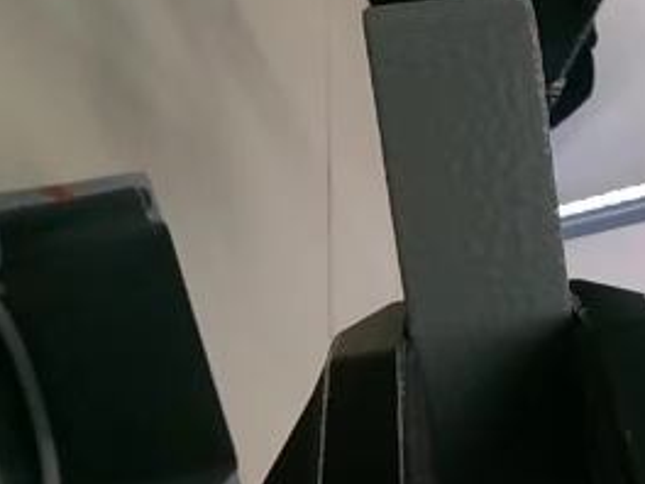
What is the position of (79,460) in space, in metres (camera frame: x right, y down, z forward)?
(-0.040, 0.036, 0.159)

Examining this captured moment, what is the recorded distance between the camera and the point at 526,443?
0.287ft

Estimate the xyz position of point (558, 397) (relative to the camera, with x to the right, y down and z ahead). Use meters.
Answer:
(0.022, 0.014, 0.088)

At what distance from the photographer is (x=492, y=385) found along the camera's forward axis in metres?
0.089

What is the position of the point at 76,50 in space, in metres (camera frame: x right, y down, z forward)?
(-0.063, -0.050, 0.255)

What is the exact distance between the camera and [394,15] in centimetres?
8.9

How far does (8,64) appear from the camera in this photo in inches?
8.79

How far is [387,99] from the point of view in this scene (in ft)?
0.293

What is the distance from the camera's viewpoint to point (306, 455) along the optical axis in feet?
0.251

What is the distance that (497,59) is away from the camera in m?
0.090

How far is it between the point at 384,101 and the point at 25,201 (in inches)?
2.87

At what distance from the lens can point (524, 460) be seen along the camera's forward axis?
0.087m

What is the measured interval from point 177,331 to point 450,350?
0.333ft

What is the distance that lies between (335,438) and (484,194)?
0.027 meters

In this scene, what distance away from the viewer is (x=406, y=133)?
89 millimetres

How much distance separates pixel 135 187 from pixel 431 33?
0.097m
